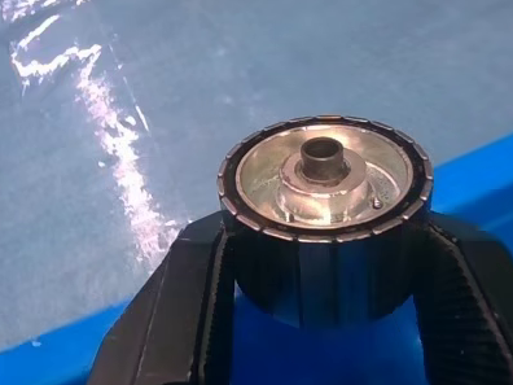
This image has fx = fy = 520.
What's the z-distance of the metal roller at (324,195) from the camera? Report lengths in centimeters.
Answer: about 8.3cm
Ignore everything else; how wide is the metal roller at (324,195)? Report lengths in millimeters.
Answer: about 32mm
